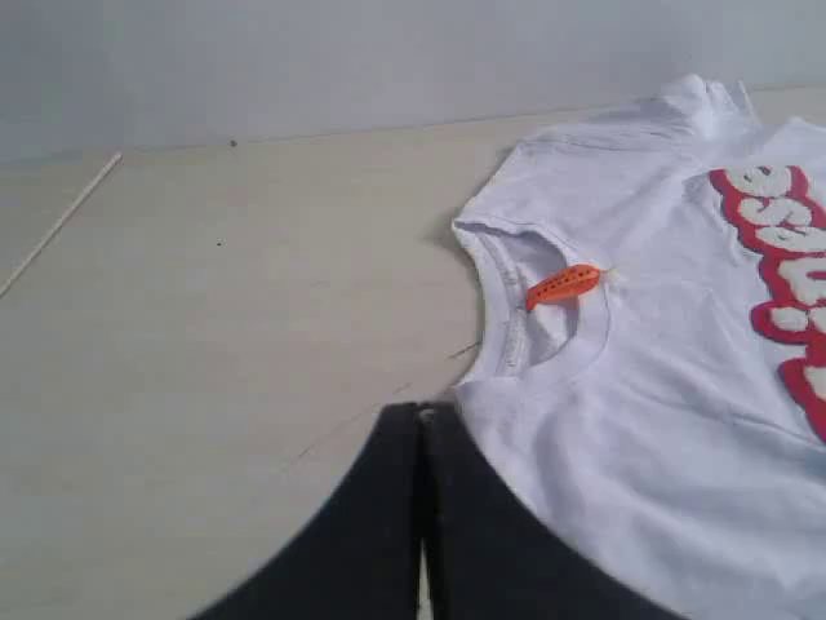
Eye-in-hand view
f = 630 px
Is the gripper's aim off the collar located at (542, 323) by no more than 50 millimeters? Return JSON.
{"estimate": false}
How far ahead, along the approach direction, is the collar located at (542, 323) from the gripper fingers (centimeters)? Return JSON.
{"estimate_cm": 25.5}
